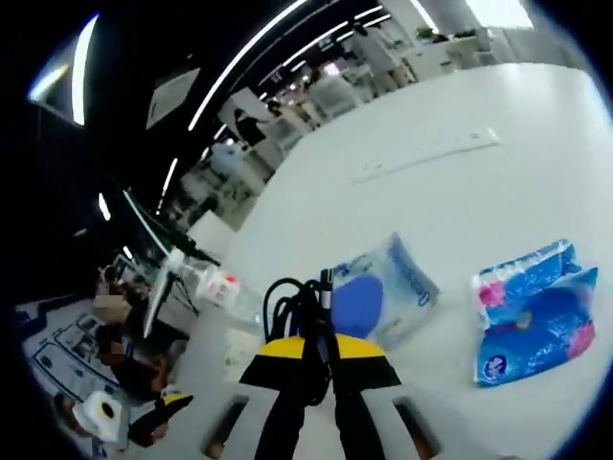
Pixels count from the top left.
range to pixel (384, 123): 484 millimeters.
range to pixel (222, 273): 278 millimeters.
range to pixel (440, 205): 222 millimeters.
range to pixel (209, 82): 2776 millimeters.
